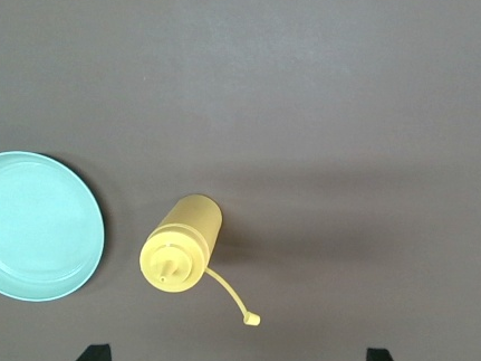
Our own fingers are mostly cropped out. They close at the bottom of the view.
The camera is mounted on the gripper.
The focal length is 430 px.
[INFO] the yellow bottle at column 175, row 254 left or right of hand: left
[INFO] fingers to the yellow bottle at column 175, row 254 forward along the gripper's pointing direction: 236 millimetres
